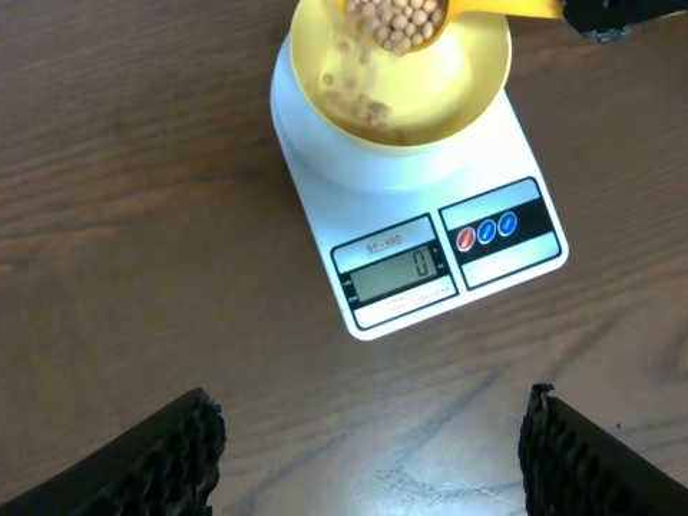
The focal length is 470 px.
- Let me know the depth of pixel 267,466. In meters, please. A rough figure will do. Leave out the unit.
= 0.29
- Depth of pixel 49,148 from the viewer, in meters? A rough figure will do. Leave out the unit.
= 0.34
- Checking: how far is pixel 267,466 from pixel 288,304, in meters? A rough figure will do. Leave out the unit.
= 0.10
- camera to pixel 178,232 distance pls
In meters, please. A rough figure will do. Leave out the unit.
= 0.32
